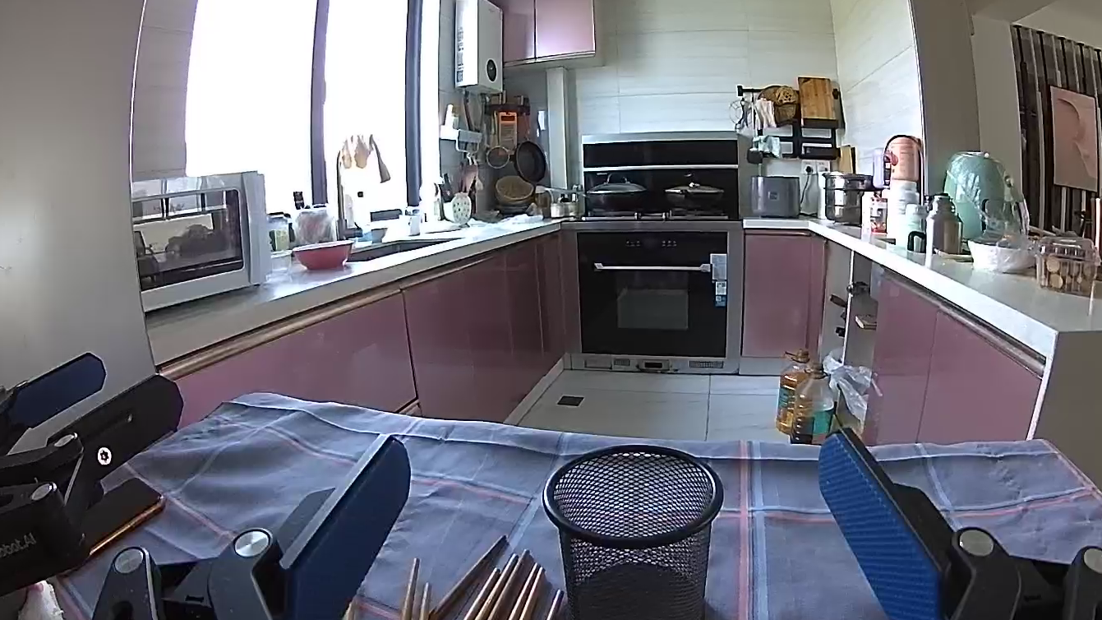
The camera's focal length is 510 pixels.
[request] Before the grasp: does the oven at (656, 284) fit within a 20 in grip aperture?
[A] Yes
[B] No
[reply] B
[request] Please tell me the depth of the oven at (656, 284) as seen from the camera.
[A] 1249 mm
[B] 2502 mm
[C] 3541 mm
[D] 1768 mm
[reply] B
